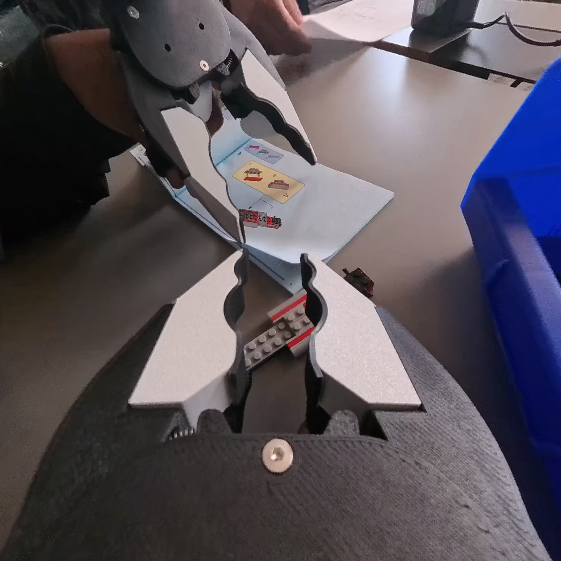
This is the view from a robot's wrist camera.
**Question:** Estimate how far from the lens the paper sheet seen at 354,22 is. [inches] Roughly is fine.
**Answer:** 18 inches

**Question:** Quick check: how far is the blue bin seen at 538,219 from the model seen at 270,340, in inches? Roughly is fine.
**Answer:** 7 inches

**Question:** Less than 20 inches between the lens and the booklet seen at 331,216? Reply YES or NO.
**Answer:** YES

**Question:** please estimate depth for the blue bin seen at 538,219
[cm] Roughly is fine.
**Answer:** 16 centimetres

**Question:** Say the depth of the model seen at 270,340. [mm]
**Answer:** 176 millimetres

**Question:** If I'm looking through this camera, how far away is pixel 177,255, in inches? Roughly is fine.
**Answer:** 10 inches

